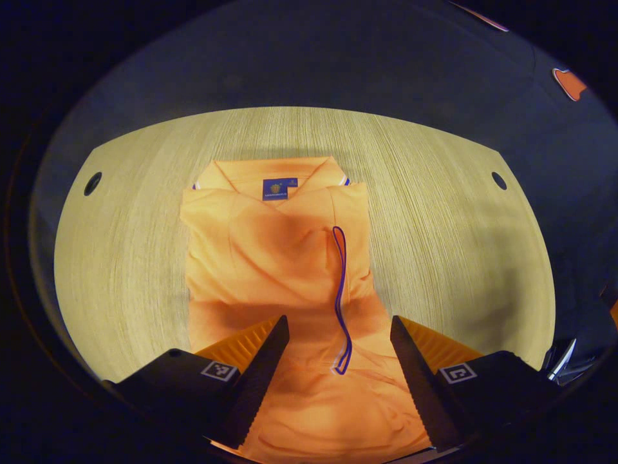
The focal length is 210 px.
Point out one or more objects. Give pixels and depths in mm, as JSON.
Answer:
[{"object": "desk", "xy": [456, 245], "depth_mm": 228}, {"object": "collar", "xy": [276, 171], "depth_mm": 242}, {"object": "shirt", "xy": [276, 258], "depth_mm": 191}, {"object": "blue-edged cuff", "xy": [340, 303], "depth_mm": 181}]

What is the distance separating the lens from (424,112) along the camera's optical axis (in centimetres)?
30.1

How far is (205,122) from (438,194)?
1.394 feet

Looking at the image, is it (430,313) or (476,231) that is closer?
(430,313)

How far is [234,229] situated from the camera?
0.644ft

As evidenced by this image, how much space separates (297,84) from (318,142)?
0.134 m

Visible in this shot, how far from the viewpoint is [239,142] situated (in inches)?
10.83

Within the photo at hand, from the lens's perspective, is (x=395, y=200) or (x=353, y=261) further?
(x=395, y=200)

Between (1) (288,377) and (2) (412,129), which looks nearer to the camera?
(1) (288,377)

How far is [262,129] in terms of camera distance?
0.291m

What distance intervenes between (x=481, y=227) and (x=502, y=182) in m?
0.226

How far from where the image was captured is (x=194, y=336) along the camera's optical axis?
0.159m

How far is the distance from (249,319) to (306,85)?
380 mm

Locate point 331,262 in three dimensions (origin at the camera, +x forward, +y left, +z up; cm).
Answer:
(19.4, -2.1, -3.3)

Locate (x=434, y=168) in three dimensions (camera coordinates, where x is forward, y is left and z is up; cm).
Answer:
(28.7, -20.8, 12.6)

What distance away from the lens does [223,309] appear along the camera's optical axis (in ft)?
0.572

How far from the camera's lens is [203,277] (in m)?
0.182

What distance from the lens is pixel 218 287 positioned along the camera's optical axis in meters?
0.180
